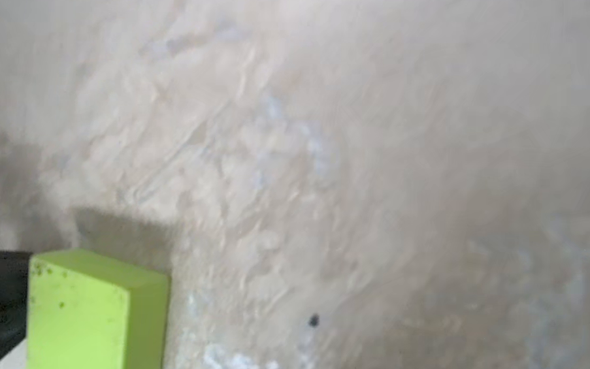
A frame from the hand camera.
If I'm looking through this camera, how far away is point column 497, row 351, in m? Roughly 0.078 m.
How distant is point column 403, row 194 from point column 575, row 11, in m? Close to 0.037 m.
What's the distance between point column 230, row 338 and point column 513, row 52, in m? The distance is about 0.076 m.
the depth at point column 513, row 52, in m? 0.079 m from the camera.
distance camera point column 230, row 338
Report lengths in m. It's roughly 0.097 m from the lens.
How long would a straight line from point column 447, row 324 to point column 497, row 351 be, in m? roughly 0.009 m
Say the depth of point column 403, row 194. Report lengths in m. Maybe 0.084 m.
